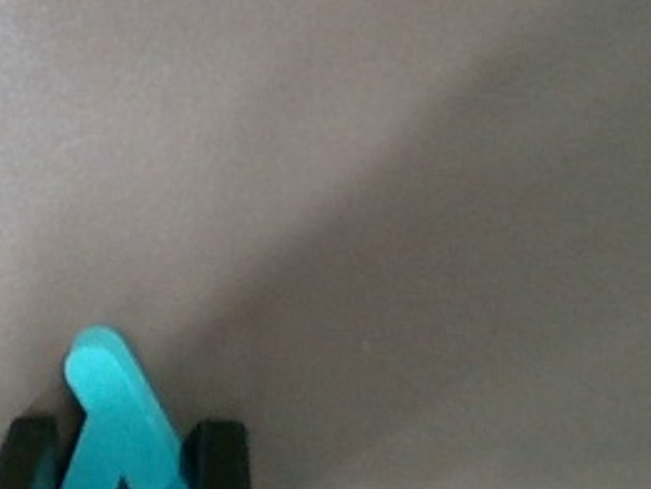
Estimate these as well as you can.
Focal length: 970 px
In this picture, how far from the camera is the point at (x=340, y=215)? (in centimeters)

about 15.3 cm

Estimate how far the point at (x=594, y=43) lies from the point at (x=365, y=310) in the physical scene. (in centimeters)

about 5.4 cm

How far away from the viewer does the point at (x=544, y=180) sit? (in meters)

about 0.154 m

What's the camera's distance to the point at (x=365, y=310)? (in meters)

about 0.158 m

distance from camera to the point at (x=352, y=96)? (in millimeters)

about 147 mm

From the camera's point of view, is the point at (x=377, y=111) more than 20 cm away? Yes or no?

no

